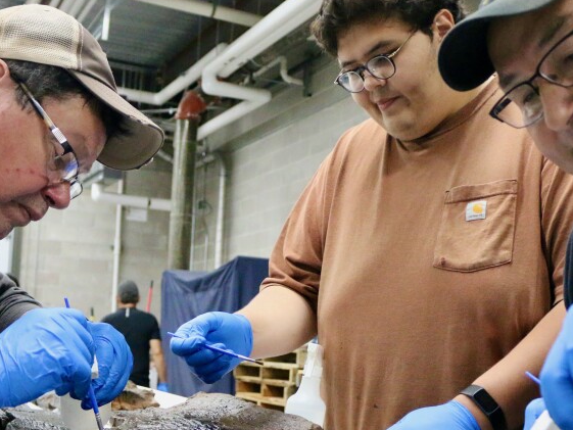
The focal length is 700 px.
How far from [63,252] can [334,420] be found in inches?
347

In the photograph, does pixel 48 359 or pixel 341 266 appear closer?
pixel 48 359

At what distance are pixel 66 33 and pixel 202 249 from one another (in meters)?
8.40

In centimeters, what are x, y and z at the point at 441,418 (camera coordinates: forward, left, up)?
(155, -35, -46)

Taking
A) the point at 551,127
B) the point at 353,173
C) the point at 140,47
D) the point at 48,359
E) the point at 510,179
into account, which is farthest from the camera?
the point at 140,47

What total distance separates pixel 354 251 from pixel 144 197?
8021 millimetres

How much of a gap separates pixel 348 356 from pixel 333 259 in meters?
0.32

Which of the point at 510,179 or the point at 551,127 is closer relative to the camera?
the point at 551,127

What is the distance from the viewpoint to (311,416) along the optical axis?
1.93m

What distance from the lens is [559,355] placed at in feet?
3.26

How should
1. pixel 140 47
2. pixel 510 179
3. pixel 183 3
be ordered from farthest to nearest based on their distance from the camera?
pixel 140 47 > pixel 183 3 > pixel 510 179

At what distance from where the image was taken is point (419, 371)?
1870 mm

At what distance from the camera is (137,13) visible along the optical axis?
812 centimetres

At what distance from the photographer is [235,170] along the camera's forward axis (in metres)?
9.47

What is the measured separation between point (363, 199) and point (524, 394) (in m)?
0.81

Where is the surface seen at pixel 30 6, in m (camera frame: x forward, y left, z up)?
(1.85, 0.66, 0.54)

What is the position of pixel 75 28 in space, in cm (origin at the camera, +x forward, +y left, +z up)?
(179, 53, 47)

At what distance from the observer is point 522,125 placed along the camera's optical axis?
1483 mm

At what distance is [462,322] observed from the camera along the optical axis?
1.81 m

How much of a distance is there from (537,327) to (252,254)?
708 cm

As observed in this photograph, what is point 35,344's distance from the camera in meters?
1.60

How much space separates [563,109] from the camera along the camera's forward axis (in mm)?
1222

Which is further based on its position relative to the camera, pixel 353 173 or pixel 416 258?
pixel 353 173
